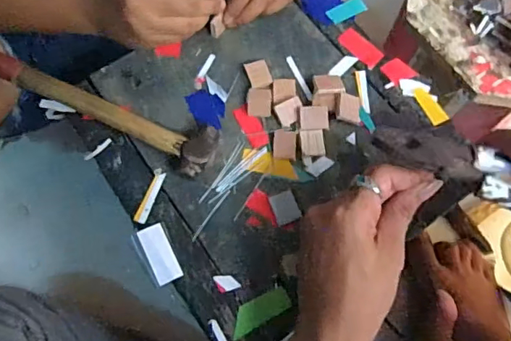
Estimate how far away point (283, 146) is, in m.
0.444
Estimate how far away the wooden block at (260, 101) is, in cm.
46.3
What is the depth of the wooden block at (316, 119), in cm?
45.2
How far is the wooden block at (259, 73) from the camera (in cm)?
46.9
